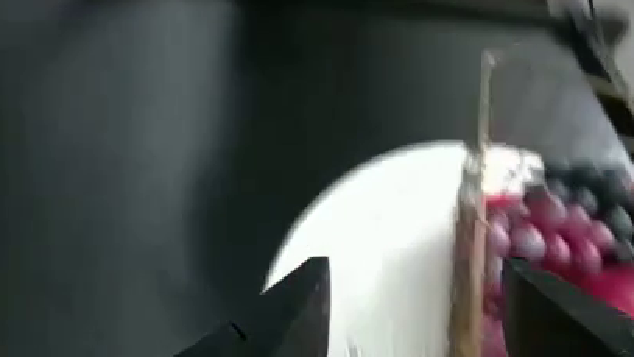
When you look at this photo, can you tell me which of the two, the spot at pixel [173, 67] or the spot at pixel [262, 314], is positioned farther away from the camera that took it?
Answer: the spot at pixel [173, 67]
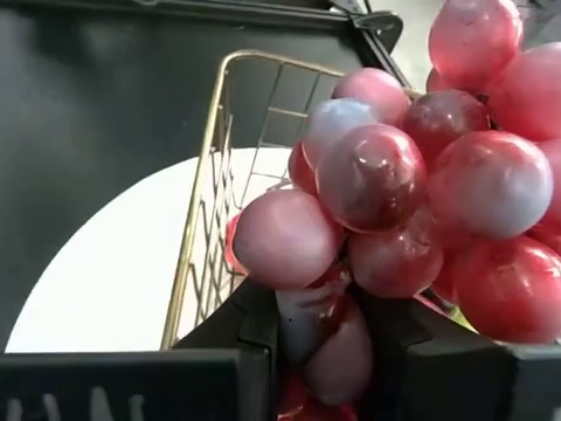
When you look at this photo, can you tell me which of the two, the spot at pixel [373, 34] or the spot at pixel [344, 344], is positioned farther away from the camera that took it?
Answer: the spot at pixel [373, 34]
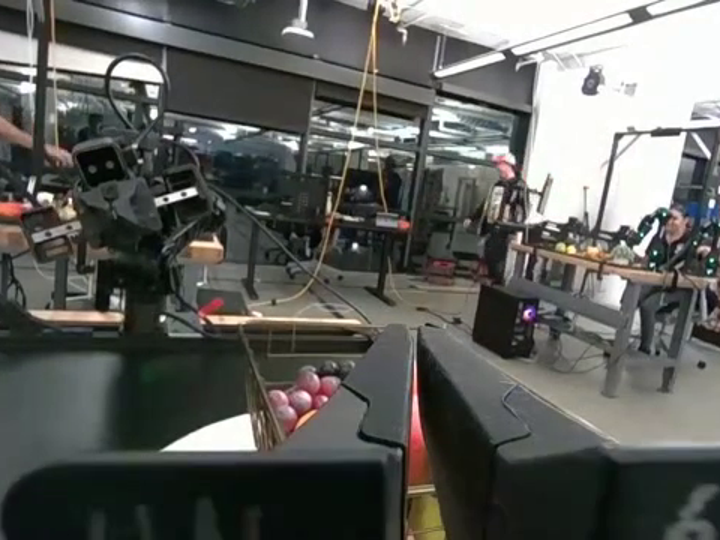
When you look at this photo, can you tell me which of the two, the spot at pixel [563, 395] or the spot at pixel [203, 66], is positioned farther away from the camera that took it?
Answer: the spot at pixel [203, 66]
